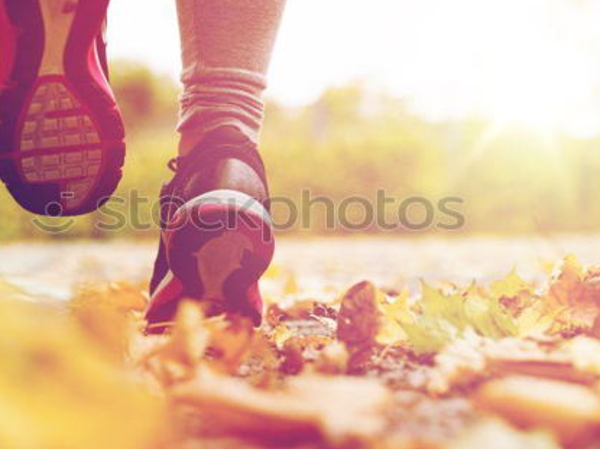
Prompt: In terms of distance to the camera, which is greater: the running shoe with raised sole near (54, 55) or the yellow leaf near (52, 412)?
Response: running shoe with raised sole

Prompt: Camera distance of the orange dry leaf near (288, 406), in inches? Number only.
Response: 25.4

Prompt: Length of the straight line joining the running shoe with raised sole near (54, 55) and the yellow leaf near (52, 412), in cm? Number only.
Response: 43.0

